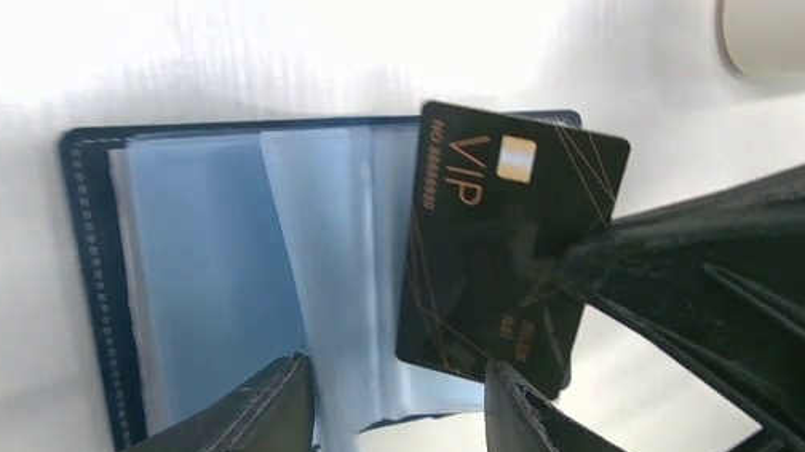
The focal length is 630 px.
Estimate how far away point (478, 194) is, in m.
0.168
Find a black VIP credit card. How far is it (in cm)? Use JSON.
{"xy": [511, 189], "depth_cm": 16.5}
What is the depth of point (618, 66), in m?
0.251
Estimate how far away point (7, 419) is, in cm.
15.0
